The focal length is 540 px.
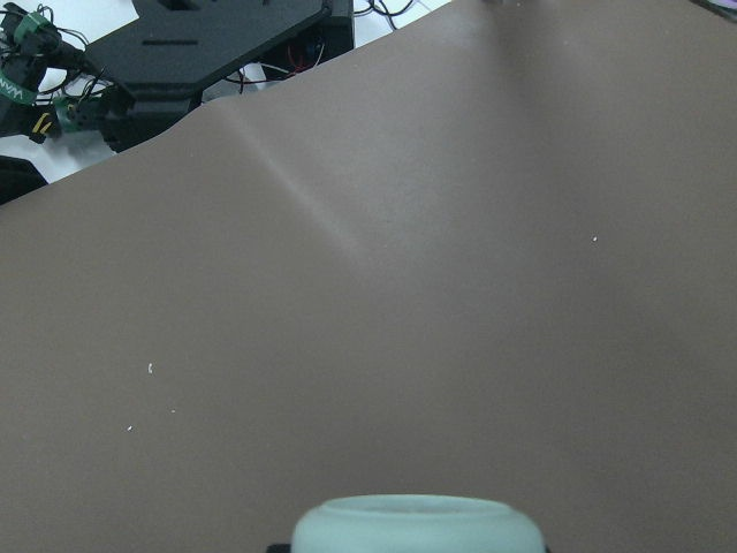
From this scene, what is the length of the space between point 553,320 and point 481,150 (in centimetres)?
16.6

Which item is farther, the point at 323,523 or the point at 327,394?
the point at 327,394

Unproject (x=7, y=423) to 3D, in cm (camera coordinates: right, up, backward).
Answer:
(-23.6, -9.4, -34.8)

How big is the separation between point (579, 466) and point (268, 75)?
0.520m

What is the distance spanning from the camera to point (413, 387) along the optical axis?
14.10 inches

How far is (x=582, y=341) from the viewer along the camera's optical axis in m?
0.374

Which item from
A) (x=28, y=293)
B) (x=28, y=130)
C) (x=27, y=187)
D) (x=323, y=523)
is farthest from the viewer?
(x=28, y=130)

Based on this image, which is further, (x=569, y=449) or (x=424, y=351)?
(x=424, y=351)

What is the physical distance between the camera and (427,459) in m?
0.335

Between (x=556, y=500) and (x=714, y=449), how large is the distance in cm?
10.9

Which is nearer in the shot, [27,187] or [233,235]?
[233,235]

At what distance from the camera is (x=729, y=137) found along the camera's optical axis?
1.542 ft

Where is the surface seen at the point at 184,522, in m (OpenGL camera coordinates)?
(-0.109, -0.144, -0.318)

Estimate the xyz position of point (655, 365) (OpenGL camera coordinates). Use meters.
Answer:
(0.195, -0.059, -0.365)

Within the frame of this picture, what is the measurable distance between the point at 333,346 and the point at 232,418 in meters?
0.082

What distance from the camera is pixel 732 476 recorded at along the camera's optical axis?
1.078 feet

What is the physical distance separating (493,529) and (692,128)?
478mm

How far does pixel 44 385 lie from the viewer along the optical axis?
1.183 feet

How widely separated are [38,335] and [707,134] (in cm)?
56.7

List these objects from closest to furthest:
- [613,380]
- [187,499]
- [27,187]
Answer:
[187,499] < [613,380] < [27,187]

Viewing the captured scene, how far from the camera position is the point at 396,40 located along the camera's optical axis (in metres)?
0.536

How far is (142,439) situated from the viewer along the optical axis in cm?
34.2

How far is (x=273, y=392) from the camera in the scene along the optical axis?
0.357 metres
